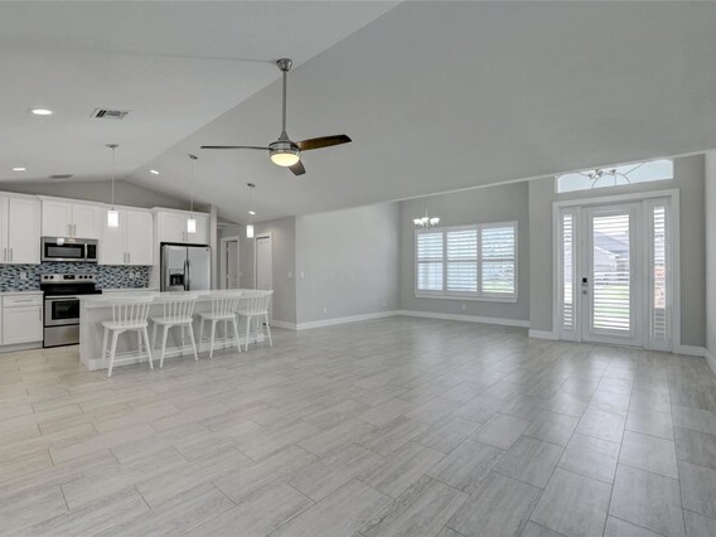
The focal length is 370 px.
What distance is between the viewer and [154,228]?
7760 millimetres

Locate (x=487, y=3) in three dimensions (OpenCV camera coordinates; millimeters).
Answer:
(871, -1781, 2479)

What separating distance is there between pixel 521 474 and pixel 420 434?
794 millimetres

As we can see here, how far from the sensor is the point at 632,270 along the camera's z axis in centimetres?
569

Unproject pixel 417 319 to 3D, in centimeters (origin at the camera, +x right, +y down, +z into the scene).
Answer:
(154, 130, 947)

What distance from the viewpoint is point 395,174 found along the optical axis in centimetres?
535

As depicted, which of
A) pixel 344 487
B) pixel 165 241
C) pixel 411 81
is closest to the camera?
pixel 344 487

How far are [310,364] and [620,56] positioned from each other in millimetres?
4536

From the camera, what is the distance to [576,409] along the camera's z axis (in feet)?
11.1

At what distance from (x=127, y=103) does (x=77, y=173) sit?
3.78 m

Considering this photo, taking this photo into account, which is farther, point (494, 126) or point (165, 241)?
point (165, 241)

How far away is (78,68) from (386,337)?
5.71 m

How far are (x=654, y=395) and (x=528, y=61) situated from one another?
137 inches

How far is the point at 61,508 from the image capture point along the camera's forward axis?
2.07m

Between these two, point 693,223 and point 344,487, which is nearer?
point 344,487

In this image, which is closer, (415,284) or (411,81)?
(411,81)

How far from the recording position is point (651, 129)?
341 cm

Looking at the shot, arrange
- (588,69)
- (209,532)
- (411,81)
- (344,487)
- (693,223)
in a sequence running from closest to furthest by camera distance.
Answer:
(209,532) < (344,487) < (588,69) < (411,81) < (693,223)

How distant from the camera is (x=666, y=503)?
2.03m

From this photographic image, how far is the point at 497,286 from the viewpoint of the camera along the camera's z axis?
8.56 meters

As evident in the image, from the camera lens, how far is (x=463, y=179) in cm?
511

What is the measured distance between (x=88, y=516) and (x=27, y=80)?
298 centimetres

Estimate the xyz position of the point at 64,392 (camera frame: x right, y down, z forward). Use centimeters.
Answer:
(-309, 131, 401)
